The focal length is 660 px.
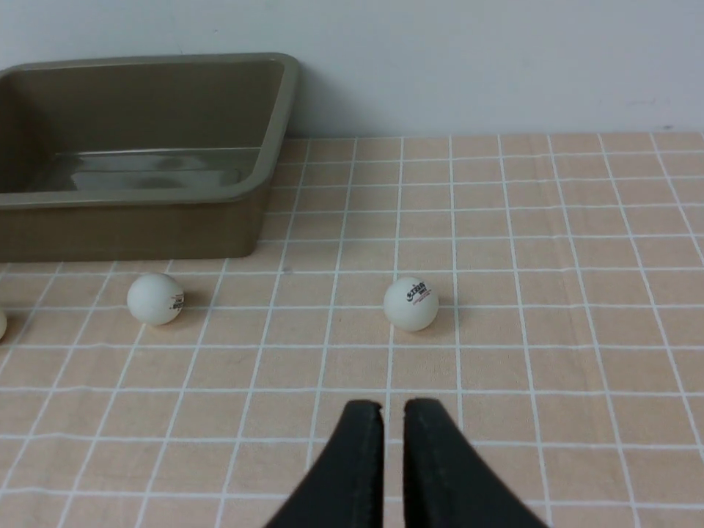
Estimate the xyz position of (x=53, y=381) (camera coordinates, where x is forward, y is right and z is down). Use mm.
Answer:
(484, -213, 85)

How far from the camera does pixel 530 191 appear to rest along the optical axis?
596mm

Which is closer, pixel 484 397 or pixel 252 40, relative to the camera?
pixel 484 397

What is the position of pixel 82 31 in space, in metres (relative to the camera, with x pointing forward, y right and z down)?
(0.655, -0.259, -0.224)

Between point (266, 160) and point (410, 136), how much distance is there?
0.223m

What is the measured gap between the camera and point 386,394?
448 mm

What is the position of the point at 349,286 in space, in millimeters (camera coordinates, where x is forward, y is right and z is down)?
(528, -2, 18)

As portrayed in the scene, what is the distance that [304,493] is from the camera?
84 mm

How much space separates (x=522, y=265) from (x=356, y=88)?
0.254 meters

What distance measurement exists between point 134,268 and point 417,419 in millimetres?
502

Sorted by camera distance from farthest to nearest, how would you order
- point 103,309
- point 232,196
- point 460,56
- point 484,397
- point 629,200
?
point 460,56 > point 629,200 > point 103,309 > point 232,196 > point 484,397

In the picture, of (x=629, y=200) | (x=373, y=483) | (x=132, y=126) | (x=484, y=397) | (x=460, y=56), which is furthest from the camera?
(x=132, y=126)

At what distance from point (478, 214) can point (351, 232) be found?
0.367ft

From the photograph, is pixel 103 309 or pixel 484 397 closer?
pixel 484 397

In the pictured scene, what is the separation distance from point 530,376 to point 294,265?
0.698 ft

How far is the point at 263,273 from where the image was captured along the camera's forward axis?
21.59 inches

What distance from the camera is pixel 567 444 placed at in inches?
16.10

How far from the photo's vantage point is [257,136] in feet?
2.231

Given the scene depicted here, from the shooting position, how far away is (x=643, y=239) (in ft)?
1.762

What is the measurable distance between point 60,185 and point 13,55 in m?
0.144

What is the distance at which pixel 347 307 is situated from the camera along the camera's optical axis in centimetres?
51.1

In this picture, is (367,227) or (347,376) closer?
(347,376)

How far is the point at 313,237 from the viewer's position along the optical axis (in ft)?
1.892
